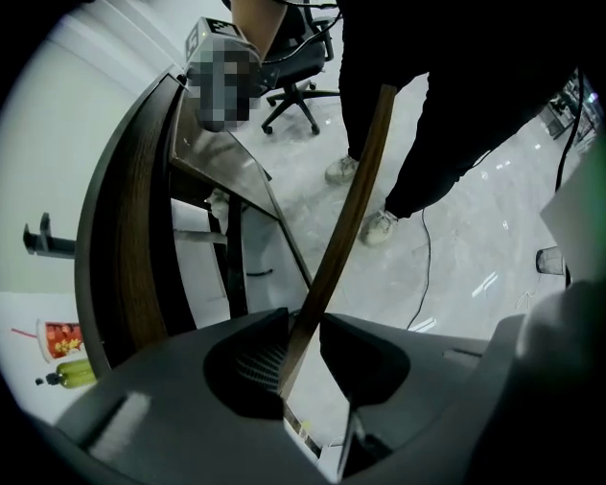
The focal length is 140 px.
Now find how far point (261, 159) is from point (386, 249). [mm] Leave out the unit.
965
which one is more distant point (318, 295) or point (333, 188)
point (333, 188)
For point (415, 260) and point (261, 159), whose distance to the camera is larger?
point (261, 159)
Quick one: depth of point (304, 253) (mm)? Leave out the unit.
757
